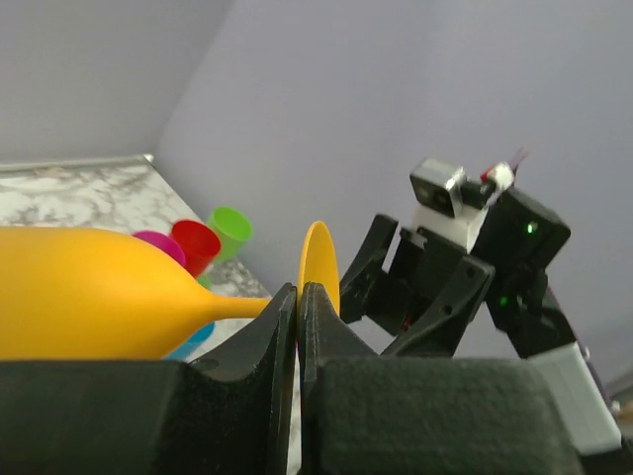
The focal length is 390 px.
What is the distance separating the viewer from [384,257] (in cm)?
34.6

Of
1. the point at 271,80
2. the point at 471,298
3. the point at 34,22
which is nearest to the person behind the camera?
the point at 471,298

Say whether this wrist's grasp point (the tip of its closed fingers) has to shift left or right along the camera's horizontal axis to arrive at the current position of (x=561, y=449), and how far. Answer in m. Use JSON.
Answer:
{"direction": "right", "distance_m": 0.026}

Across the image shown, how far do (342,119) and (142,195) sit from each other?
1.532 feet

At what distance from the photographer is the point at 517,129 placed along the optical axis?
64.9 centimetres

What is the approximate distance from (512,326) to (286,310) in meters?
0.342

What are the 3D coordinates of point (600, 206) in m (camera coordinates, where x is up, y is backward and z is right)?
(0.060, -0.630, 0.461)

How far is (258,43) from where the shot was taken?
800mm

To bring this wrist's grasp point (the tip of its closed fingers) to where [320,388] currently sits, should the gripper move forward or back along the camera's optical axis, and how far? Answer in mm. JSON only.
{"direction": "back", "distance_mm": 116}

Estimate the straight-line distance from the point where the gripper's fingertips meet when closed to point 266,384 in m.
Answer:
0.096

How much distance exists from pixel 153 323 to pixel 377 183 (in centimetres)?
65.2

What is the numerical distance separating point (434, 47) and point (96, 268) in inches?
26.88

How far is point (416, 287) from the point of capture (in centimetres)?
33.5

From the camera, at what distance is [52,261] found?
15.6 centimetres

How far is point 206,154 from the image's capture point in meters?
0.921

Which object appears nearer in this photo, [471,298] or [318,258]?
[318,258]

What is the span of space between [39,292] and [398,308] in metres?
0.270

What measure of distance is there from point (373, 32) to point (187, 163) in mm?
526

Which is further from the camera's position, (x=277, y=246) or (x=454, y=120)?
(x=277, y=246)

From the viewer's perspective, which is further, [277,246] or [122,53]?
[277,246]

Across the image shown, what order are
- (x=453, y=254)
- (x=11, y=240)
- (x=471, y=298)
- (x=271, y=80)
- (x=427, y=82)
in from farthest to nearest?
1. (x=271, y=80)
2. (x=427, y=82)
3. (x=453, y=254)
4. (x=471, y=298)
5. (x=11, y=240)

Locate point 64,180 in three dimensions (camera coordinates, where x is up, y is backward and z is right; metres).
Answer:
(0.120, -0.743, -0.495)

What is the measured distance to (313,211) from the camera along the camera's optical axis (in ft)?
2.765

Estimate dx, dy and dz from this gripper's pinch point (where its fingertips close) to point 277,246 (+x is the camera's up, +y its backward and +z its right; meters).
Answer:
(0.009, -0.752, -0.092)

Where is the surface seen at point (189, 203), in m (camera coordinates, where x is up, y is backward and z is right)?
(0.099, -0.977, -0.330)

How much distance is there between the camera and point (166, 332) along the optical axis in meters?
0.167

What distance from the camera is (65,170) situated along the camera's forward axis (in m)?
0.761
